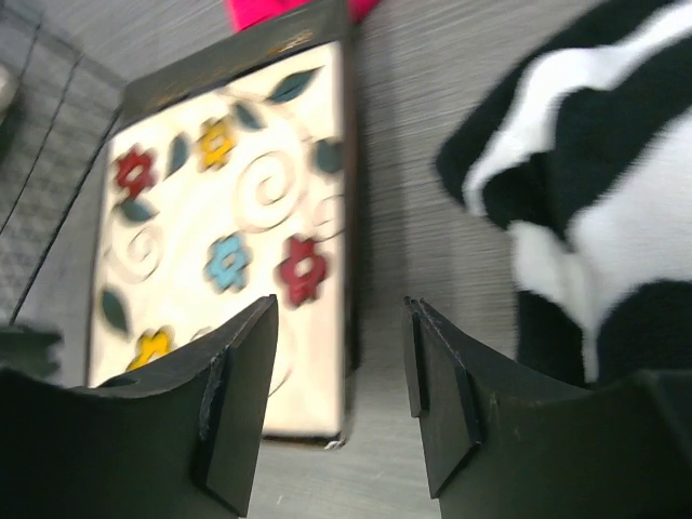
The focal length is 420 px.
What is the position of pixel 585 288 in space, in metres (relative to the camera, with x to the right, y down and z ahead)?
(0.085, 0.010, 0.150)

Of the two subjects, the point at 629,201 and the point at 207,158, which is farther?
the point at 207,158

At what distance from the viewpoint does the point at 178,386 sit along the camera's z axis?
7.0cm

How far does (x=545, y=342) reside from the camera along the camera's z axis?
18.2 centimetres

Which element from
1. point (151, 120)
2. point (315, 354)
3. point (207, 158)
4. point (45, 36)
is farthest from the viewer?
point (45, 36)

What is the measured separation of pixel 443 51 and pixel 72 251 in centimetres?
39.1

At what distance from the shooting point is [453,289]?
22.9cm

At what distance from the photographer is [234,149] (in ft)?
0.856

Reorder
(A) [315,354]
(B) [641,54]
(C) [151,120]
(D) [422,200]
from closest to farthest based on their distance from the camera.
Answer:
(B) [641,54], (A) [315,354], (D) [422,200], (C) [151,120]

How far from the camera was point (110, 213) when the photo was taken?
1.014 feet

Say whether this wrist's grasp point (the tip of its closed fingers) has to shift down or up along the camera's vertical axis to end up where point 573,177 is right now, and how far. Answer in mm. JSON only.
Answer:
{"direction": "up", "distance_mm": 47}

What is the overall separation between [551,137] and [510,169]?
0.087 ft

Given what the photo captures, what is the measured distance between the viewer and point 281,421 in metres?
0.204

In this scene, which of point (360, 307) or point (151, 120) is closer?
point (360, 307)

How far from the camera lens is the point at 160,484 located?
65 mm

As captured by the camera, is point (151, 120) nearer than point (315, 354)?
No

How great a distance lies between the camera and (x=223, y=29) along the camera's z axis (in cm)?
35.0

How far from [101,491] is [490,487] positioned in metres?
0.057

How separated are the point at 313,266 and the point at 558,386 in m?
0.151

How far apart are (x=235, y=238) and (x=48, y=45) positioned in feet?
1.492

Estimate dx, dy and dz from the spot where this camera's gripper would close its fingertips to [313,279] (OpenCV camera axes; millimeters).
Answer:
(-15, -8, 63)

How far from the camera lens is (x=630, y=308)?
11.8 centimetres

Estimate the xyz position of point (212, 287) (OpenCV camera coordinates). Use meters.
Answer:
(-0.081, 0.017, 0.252)

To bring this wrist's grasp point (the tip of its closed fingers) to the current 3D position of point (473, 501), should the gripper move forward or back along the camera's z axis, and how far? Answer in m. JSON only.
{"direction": "back", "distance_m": 0.072}

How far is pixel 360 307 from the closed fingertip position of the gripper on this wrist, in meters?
0.106

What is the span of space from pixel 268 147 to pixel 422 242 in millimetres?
104

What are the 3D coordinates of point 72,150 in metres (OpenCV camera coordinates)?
(-0.289, -0.114, 0.442)
